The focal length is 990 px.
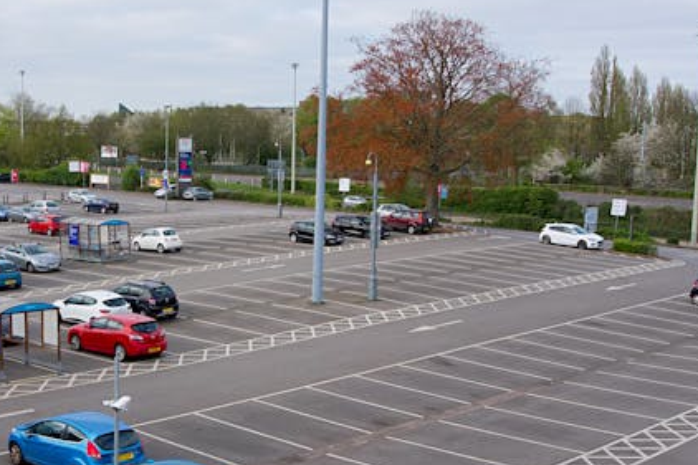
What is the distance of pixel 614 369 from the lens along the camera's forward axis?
29.9 metres

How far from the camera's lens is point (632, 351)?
107 feet

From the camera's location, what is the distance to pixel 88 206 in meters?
73.7

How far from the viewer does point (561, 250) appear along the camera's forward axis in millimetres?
58935

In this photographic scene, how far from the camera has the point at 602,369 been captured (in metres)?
29.8

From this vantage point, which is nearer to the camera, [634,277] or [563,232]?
[634,277]

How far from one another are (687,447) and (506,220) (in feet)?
164

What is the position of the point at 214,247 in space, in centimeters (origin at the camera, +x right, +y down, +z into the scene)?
(-752, 84, 5481)

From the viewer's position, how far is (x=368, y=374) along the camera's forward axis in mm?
27700

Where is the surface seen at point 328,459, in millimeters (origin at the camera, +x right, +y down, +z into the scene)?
(-430, 4650, 20226)

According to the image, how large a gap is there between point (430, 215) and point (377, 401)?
1702 inches

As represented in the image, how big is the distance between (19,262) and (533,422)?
92.3 ft

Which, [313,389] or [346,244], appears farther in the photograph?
[346,244]

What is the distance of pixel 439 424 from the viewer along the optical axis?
23.3m

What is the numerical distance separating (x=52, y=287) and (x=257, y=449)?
2235 cm

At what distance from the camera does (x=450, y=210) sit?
81.0 m

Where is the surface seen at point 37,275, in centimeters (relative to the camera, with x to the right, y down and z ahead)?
(-1399, 192, 4323)

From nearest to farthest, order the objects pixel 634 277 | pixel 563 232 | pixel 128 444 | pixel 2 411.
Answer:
pixel 128 444 → pixel 2 411 → pixel 634 277 → pixel 563 232

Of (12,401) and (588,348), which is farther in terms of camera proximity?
(588,348)

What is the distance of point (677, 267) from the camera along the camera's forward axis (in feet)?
177

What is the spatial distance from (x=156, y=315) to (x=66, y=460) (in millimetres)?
16264

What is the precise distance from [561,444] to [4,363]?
15419mm

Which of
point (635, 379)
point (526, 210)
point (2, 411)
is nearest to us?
point (2, 411)
